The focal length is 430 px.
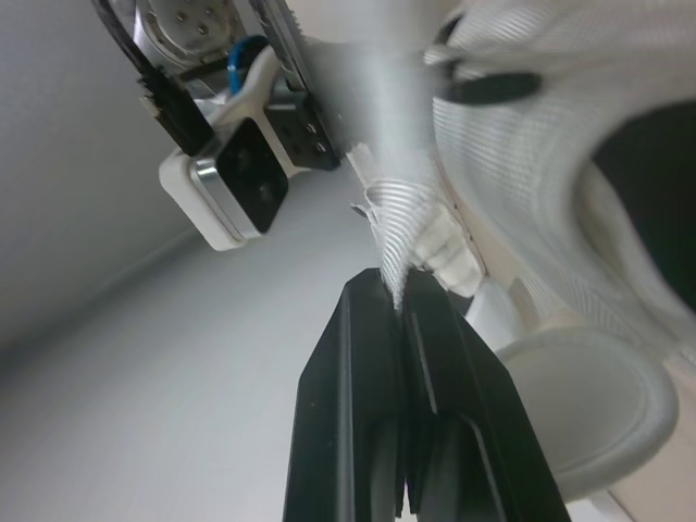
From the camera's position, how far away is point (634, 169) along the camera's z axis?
0.279 ft

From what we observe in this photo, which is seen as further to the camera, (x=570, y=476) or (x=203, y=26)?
(x=203, y=26)

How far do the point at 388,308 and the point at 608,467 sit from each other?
4.9 centimetres

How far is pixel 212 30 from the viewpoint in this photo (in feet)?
0.794

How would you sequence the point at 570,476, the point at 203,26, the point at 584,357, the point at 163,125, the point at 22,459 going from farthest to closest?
the point at 22,459 > the point at 203,26 > the point at 163,125 > the point at 584,357 > the point at 570,476

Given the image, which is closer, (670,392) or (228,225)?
(670,392)

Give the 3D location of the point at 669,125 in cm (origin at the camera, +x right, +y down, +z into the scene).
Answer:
(5.9, -2.5, 7.9)

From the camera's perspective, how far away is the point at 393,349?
0.067 m

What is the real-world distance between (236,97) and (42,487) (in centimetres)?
92.7

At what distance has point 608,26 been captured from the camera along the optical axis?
0.298 ft

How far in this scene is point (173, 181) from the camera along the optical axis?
17.2cm

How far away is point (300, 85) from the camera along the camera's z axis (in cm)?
19.8

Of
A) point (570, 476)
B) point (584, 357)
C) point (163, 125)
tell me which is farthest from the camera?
point (163, 125)

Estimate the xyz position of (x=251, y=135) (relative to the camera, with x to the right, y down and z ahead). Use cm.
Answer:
(-4.4, -5.6, 18.9)

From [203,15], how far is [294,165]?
10.3 cm

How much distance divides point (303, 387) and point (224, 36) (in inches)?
9.62

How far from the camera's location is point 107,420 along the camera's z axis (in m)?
0.827

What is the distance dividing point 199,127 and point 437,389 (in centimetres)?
15.7

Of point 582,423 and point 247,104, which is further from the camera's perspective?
point 247,104

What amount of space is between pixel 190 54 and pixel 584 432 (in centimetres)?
25.6

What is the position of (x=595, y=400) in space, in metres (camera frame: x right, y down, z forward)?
(0.050, 0.028, 0.086)

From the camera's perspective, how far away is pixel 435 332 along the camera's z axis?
68mm

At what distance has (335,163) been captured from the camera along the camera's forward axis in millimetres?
220
